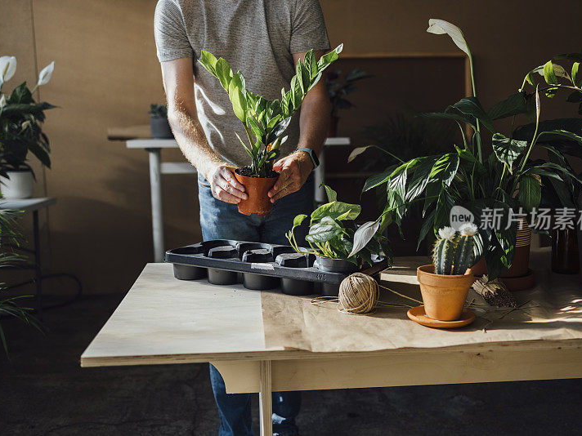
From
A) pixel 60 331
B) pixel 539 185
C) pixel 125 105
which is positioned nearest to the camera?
pixel 539 185

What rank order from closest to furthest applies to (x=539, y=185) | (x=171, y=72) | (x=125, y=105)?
(x=539, y=185) → (x=171, y=72) → (x=125, y=105)

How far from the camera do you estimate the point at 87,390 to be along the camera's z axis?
8.18 ft

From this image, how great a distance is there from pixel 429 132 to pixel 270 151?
268 cm

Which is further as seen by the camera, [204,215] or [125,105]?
[125,105]

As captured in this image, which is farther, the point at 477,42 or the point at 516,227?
the point at 477,42

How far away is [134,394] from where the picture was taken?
96.6 inches

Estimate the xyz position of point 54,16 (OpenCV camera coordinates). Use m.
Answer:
(-1.61, -1.37, 3.82)

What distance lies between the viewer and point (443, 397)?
2.38 m

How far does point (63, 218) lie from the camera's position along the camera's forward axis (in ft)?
13.2

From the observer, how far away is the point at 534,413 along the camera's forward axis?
2.23 meters

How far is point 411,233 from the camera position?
3607 mm

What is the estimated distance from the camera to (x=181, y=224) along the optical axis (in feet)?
13.6

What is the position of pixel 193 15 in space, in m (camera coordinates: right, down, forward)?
(-0.31, -0.64, 1.76)

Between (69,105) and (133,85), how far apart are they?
1.53 feet

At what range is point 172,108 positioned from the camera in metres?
1.77

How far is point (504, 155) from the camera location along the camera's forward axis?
1242 millimetres

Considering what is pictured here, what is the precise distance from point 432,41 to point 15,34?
115 inches

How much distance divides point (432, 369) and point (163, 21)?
1316 millimetres

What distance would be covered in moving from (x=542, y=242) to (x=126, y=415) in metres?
1.76

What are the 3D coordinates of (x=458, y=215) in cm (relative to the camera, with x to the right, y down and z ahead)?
(36, -1, 118)

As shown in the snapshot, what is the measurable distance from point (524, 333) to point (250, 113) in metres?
0.76

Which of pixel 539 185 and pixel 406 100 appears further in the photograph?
pixel 406 100
